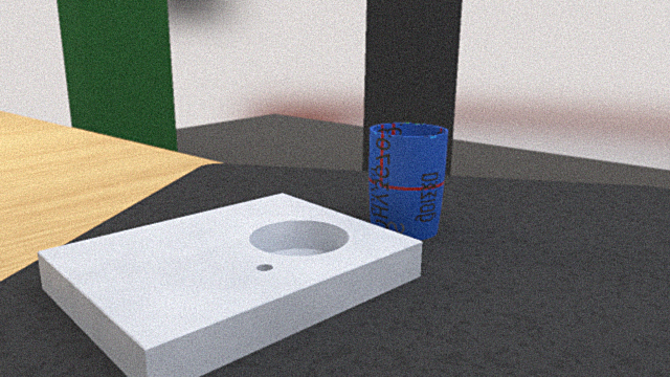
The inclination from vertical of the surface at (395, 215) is 4 degrees.
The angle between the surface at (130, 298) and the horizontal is 0 degrees.
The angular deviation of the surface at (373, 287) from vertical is 0 degrees.
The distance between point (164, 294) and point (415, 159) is 15.7 cm.
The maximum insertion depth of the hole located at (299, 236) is 1.7 cm.
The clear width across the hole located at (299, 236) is 5.0 cm.
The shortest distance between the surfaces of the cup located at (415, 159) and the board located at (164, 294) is 2.5 cm.
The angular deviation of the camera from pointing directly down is 74 degrees.
